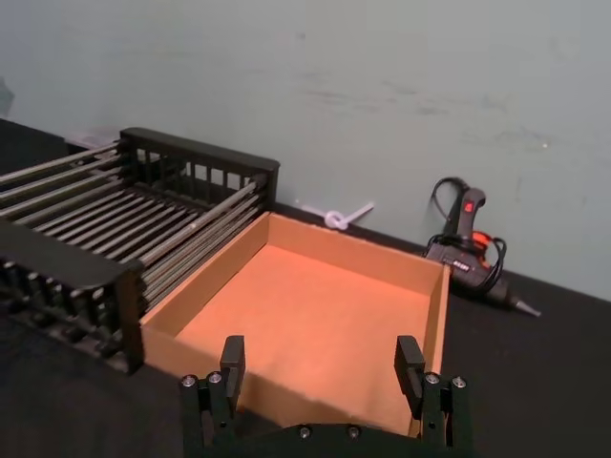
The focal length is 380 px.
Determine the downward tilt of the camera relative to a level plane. 29 degrees.
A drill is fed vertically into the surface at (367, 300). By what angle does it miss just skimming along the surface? 89 degrees.
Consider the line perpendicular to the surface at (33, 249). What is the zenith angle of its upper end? 1 degree.
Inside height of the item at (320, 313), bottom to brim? 0.04 meters.
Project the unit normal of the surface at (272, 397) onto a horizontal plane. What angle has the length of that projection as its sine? 89 degrees.
